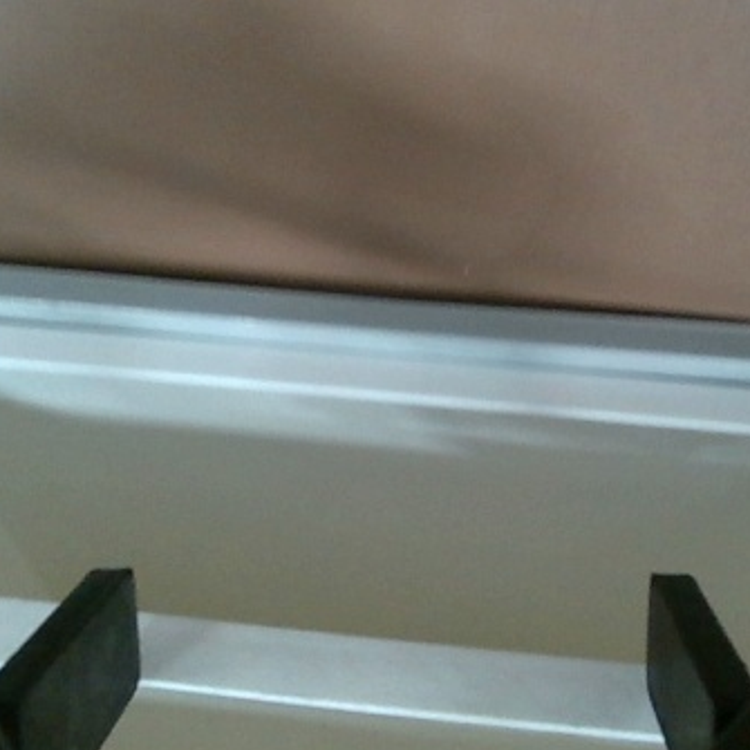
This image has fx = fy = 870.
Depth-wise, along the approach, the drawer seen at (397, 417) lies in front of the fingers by 3.9 centimetres.
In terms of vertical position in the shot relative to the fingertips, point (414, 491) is further up.
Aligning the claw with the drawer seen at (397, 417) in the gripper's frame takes 0.1 centimetres left and 3.1 centimetres up.
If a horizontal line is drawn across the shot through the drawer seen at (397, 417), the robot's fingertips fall below it.
